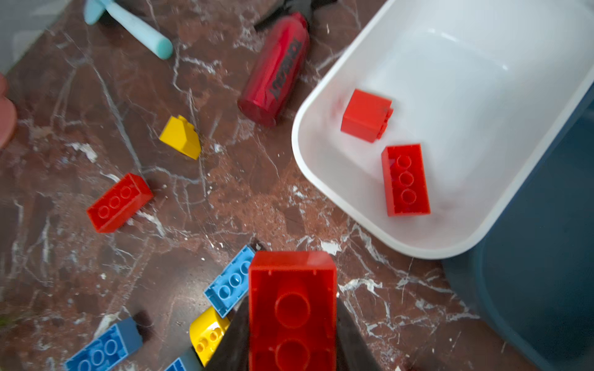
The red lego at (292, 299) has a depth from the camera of 7.4 centimeters.
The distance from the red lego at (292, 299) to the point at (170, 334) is 22.9 centimeters.
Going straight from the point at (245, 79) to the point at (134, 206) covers 19.9 centimeters.
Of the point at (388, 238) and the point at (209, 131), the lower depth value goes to the point at (388, 238).
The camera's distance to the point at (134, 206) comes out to 24.3 centimeters.
